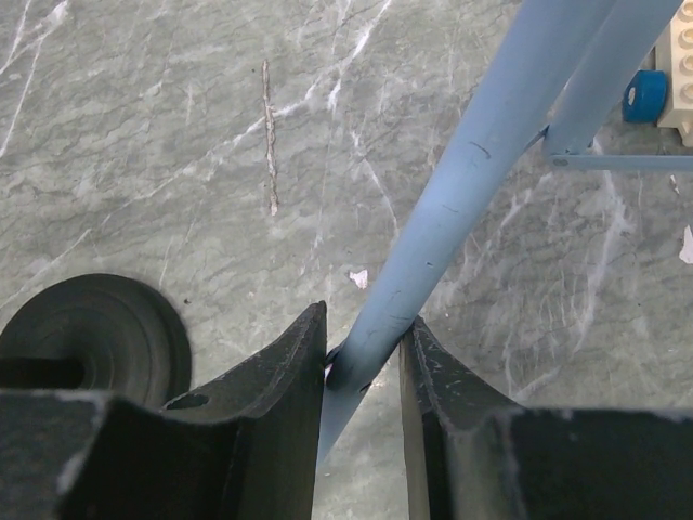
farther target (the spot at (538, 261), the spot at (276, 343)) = the spot at (538, 261)
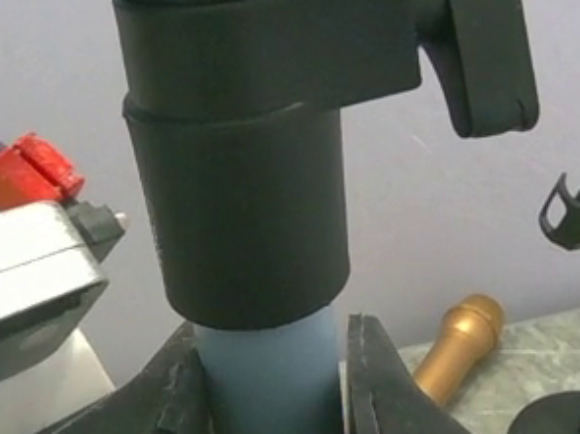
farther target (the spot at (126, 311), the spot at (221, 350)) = the spot at (126, 311)
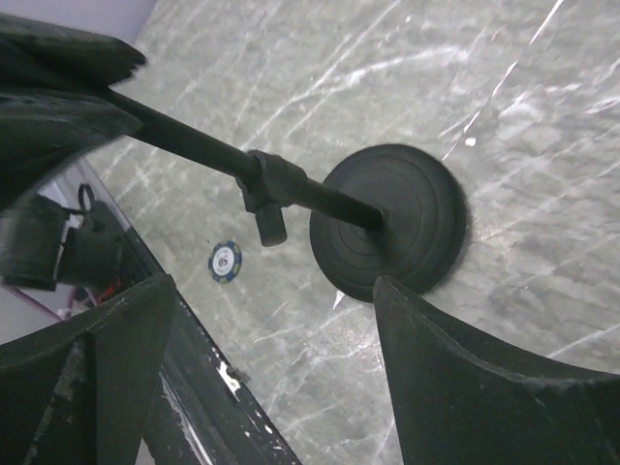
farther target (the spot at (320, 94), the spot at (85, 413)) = the spot at (320, 94)
